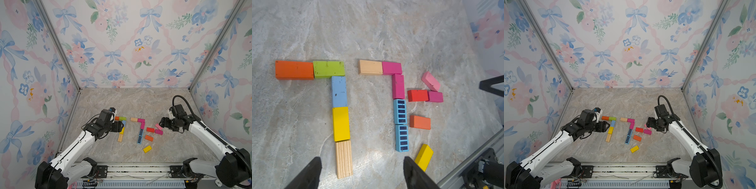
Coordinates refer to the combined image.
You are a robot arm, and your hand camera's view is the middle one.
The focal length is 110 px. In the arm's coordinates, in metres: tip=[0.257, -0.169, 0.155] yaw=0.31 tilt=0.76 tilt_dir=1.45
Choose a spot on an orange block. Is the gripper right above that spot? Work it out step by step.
Orange block: at (294, 70)
Spot straight below the gripper: (337, 139)
Error right in the image ≈ -0.083 m
Error up in the image ≈ 0.118 m
Image right, in the arm's axes = (cos(yaw), sin(yaw)) = (cos(0.31), sin(0.31)) = (0.952, 0.305)
Image up, in the arm's axes = (-sin(yaw), cos(yaw)) = (-0.305, 0.952)
Move = error right × image right + error up × image up = -0.083 × (0.952, 0.305) + 0.118 × (-0.305, 0.952) = (-0.115, 0.087) m
New position = tip + move = (0.257, -0.169) + (-0.115, 0.087) = (0.142, -0.082) m
Distance to move = √((-0.115)² + 0.087²) = 0.144 m
Lined up (within 0.02 m)? 0.144 ≥ 0.02, so no
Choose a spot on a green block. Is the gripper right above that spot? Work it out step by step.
Green block: at (328, 69)
Spot straight below the gripper: (337, 139)
Error right in the image ≈ -0.023 m
Error up in the image ≈ 0.128 m
Image right, in the arm's axes = (cos(yaw), sin(yaw)) = (cos(0.31), sin(0.31)) = (0.952, 0.305)
Image up, in the arm's axes = (-sin(yaw), cos(yaw)) = (-0.305, 0.952)
Move = error right × image right + error up × image up = -0.023 × (0.952, 0.305) + 0.128 × (-0.305, 0.952) = (-0.061, 0.115) m
New position = tip + move = (0.257, -0.169) + (-0.061, 0.115) = (0.196, -0.054) m
Distance to move = √((-0.061)² + 0.115²) = 0.130 m
Lined up (within 0.02 m)? 0.130 ≥ 0.02, so no
